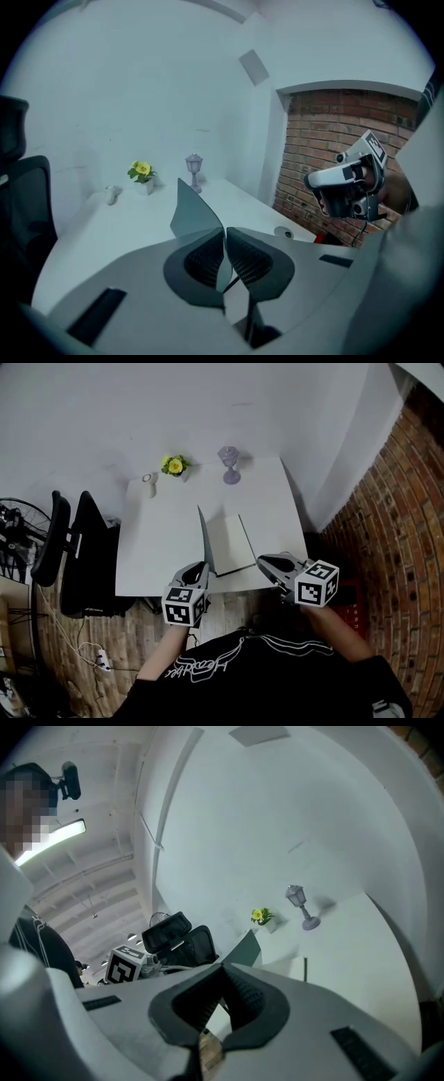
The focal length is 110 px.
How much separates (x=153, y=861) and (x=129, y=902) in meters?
3.621

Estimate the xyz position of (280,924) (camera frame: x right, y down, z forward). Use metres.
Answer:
(0.326, 0.117, 0.587)

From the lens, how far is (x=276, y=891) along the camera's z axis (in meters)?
0.557

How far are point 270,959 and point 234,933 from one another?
57.4 cm

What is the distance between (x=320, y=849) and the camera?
345 mm

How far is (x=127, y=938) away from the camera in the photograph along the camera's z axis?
4358mm

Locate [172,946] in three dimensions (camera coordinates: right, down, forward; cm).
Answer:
(-28.7, 25.1, 62.1)

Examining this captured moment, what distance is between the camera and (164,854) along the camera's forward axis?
1.271 m

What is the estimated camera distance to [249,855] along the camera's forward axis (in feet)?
1.901

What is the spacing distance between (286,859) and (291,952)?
15.54 inches

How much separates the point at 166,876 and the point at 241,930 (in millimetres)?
1238

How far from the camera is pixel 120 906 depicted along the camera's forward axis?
361.3 cm

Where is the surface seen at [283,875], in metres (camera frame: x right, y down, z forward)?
(0.292, -0.137, 0.499)

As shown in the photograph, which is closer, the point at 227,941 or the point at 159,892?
the point at 227,941

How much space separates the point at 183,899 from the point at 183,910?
0.231m

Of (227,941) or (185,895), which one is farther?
(185,895)

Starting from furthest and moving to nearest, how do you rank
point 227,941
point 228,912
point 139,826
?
point 139,826
point 227,941
point 228,912

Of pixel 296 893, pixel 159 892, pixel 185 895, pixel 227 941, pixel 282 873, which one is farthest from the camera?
pixel 159 892

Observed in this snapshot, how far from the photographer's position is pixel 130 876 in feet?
10.234

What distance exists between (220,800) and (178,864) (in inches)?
29.57

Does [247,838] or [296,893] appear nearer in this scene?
[296,893]

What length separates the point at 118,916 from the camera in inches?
146.95

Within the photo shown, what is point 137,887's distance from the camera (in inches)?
146.42
